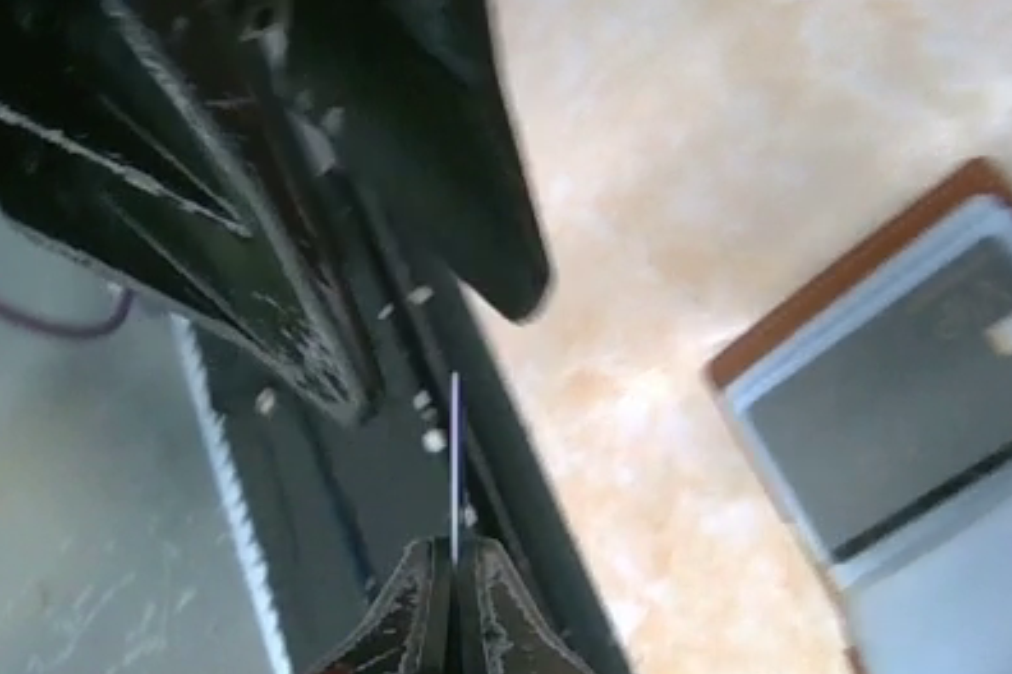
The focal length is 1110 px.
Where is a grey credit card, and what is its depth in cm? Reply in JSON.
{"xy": [959, 376], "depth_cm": 29.2}
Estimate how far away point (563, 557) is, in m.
0.394
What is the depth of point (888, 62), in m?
0.329
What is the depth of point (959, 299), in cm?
29.4
